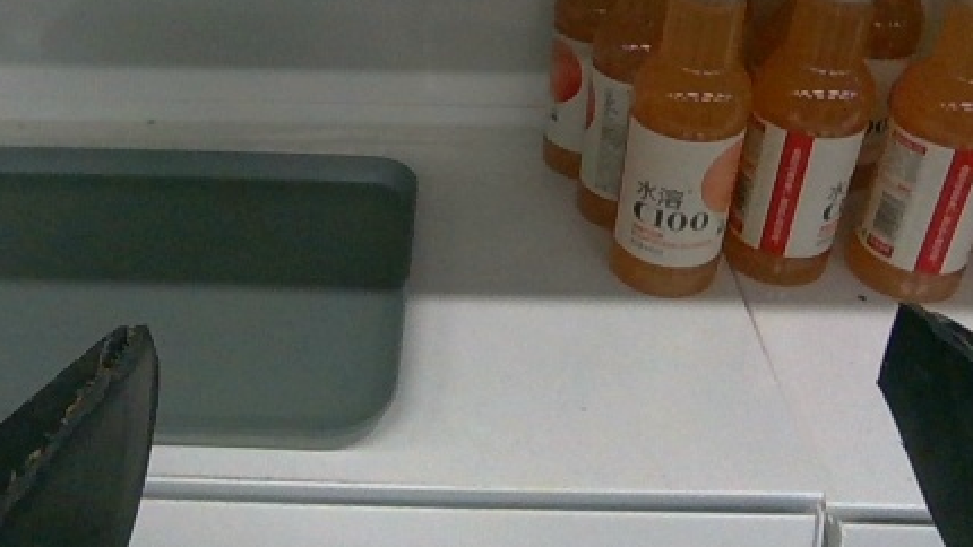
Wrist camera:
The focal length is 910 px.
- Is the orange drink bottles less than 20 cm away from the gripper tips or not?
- no
